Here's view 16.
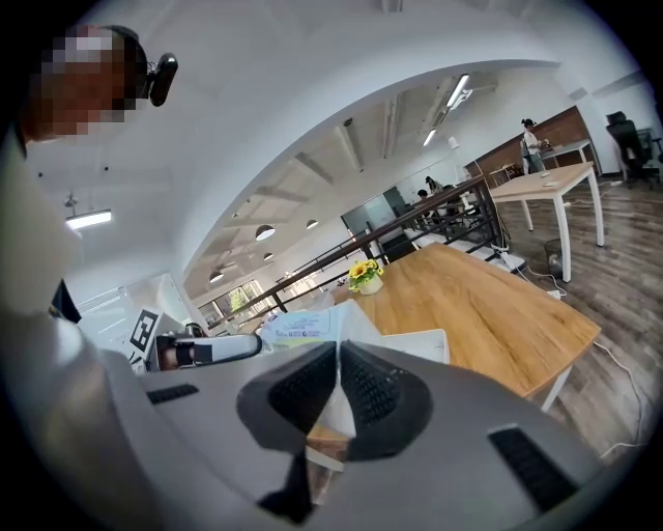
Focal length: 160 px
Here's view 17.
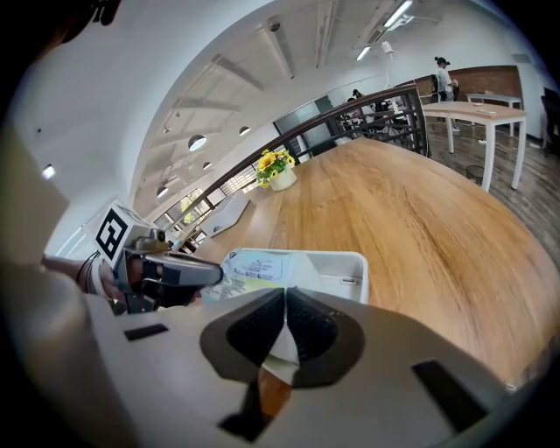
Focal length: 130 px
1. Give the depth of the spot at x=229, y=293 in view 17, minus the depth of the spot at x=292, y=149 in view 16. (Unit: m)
-1.21
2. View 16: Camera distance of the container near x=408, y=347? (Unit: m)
0.32
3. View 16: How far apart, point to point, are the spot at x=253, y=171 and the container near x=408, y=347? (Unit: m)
1.99
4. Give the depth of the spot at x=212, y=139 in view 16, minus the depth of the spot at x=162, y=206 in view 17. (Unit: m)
-3.02
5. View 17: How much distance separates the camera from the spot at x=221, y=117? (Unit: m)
4.30
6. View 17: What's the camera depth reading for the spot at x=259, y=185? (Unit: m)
0.56
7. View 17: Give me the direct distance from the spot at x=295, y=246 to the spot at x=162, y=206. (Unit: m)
6.84
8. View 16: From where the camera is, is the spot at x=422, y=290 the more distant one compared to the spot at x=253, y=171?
Nope
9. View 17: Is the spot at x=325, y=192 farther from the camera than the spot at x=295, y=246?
Yep
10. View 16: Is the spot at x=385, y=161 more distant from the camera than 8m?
Nope
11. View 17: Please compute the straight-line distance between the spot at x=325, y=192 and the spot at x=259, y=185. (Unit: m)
0.32
